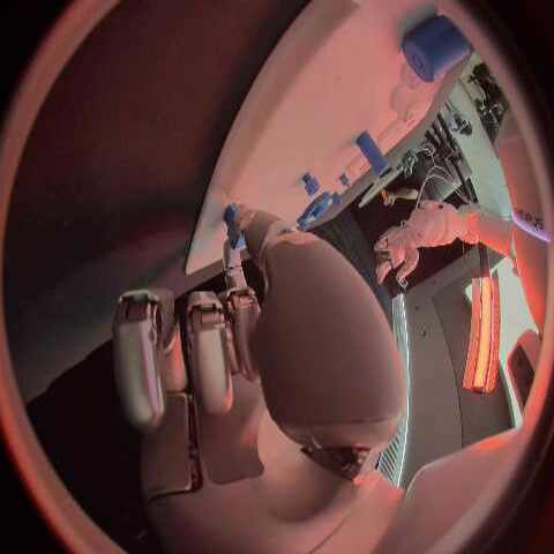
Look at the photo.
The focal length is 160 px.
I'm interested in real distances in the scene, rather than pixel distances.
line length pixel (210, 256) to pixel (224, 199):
8.5cm
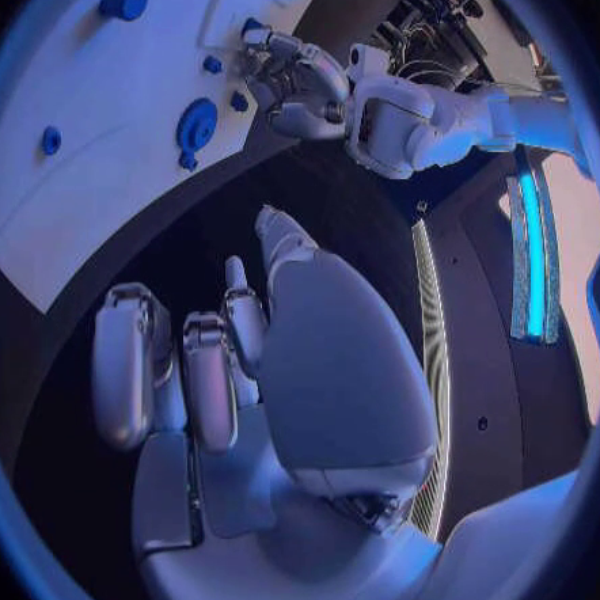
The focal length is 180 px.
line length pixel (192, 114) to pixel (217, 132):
8.5cm
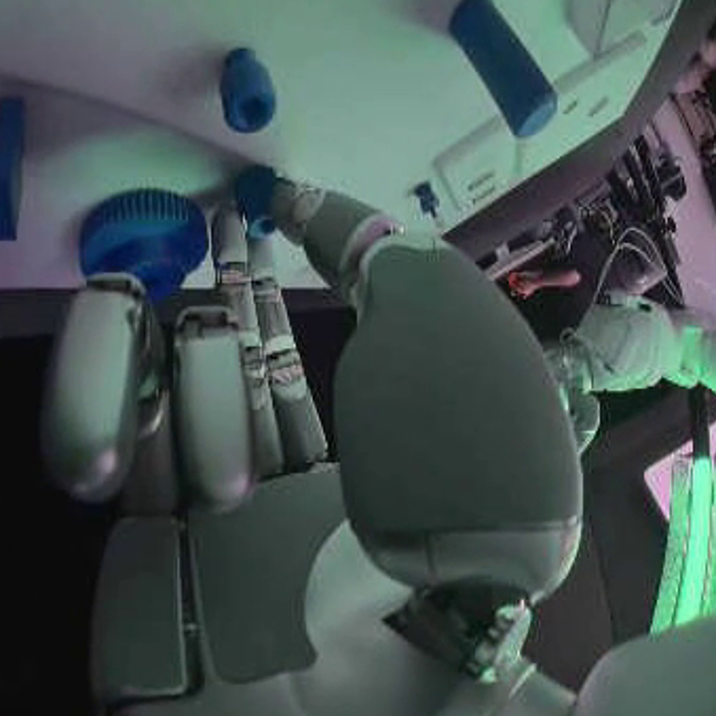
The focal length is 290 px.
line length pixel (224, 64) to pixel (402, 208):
17.2cm
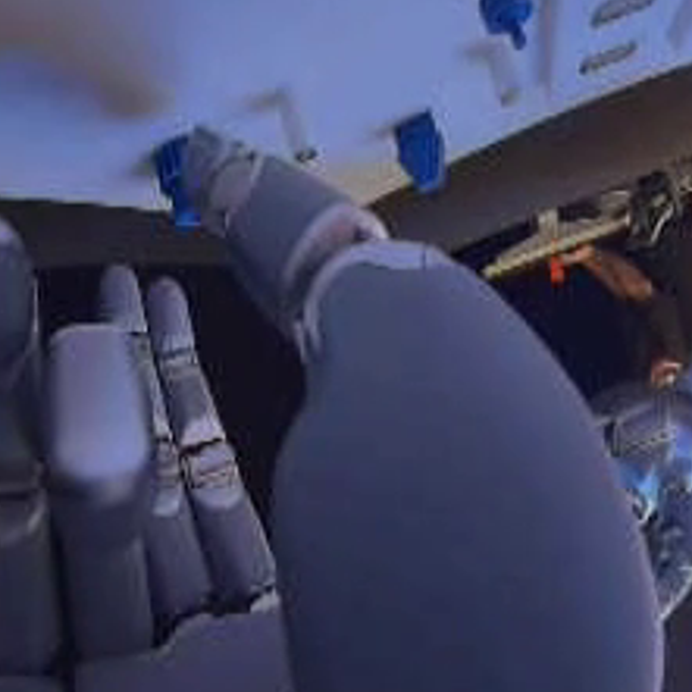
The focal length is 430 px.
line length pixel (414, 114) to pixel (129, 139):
11.5cm
